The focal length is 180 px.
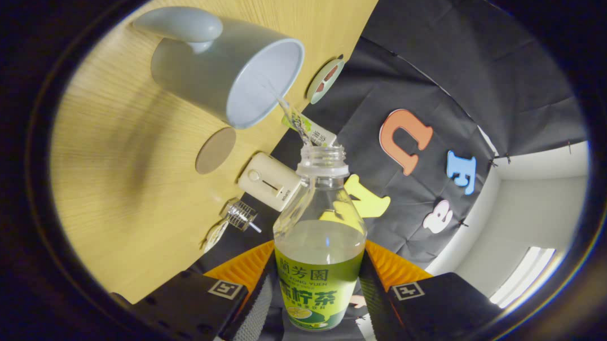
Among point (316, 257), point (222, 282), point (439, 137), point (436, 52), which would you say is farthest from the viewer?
point (439, 137)

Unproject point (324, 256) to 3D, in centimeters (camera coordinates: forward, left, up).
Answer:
(9.2, -1.1, -5.6)

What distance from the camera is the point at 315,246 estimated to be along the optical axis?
3.74 inches

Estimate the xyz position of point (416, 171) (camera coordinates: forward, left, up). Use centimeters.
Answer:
(78.1, -56.1, -0.4)

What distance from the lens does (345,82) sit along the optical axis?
0.687 m

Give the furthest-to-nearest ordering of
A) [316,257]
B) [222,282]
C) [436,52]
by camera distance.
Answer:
[436,52] > [316,257] > [222,282]

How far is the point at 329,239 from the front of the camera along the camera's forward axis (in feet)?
0.315

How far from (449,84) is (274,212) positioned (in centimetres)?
118.1

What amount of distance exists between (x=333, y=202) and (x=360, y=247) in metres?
0.039

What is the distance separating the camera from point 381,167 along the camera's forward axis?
777mm

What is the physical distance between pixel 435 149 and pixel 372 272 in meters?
0.948

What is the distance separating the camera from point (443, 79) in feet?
2.002

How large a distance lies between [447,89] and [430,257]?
1.202 metres

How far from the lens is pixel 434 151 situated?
2.495ft

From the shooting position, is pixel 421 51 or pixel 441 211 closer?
pixel 421 51

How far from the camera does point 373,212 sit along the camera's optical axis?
0.812 metres

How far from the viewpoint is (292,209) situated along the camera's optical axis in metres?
0.112

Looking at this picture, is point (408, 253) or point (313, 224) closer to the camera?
point (313, 224)

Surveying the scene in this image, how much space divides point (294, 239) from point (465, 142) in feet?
3.841

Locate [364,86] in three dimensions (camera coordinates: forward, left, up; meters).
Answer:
(0.688, -0.261, 0.428)

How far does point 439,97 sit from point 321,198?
1.019 metres

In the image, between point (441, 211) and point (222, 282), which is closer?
point (222, 282)

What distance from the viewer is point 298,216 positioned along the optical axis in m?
0.107
